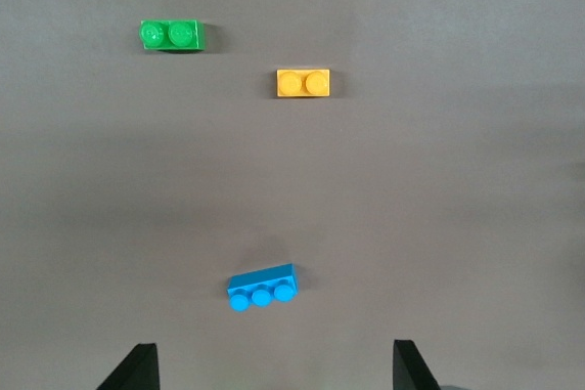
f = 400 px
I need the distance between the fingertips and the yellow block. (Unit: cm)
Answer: 35.5
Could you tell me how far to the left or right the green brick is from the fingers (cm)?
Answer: left 14.9
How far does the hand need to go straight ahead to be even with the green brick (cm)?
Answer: 29.2
